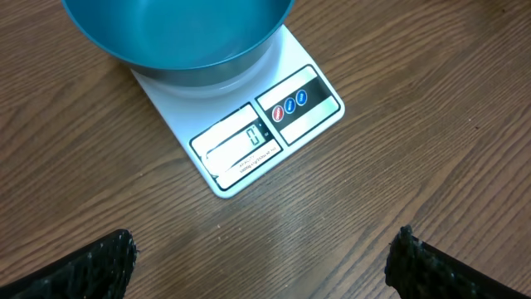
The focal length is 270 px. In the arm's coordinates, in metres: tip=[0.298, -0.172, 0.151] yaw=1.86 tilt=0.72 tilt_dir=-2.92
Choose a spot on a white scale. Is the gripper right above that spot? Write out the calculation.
White scale: at (242, 120)
Where the gripper would land: (254, 230)
Offset right in the image ≈ -0.014 m
Offset up in the image ≈ 0.098 m
Image right, in the arm's axes = (cos(yaw), sin(yaw)) = (cos(1.86), sin(1.86)) = (-0.285, 0.958)
Image up, in the arm's axes = (-sin(yaw), cos(yaw)) = (-0.958, -0.285)
Move = offset right × image right + offset up × image up = -0.014 × (-0.285, 0.958) + 0.098 × (-0.958, -0.285) = (-0.090, -0.041) m
Target = tip + move = (0.298, -0.172) + (-0.090, -0.041) = (0.208, -0.213) m
Length of the move = √((-0.090)² + (-0.041)²) = 0.099 m
Lined up (within 0.02 m)? 0.099 ≥ 0.02, so no
